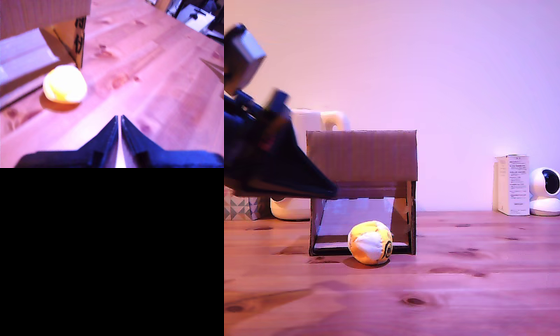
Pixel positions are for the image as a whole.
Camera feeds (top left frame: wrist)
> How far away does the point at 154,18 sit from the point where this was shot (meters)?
0.50 meters.
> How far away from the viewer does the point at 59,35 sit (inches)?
11 inches.
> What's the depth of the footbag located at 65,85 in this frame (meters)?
0.21 meters.
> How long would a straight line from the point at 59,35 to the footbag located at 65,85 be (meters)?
0.12 meters.
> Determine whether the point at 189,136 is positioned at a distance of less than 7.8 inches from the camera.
No.
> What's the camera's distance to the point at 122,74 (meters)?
0.31 meters.
